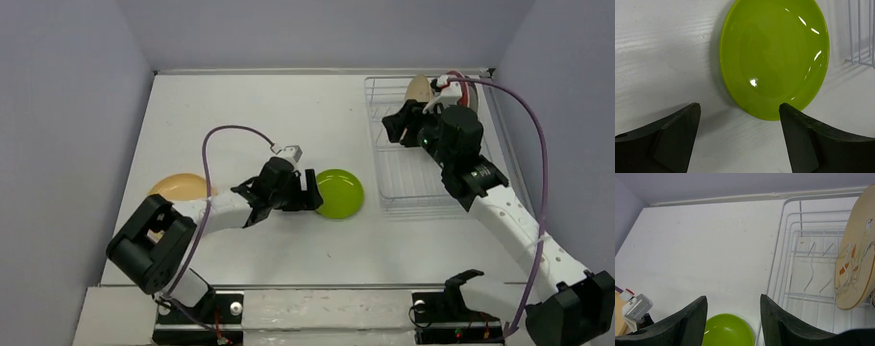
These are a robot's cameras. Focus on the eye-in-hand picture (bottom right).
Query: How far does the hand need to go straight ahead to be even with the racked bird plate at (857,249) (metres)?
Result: 0.139
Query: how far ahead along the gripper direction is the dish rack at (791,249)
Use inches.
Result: 10.3
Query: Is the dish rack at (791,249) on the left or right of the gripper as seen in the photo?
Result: right
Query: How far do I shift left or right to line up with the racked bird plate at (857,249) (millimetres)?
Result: right: 204
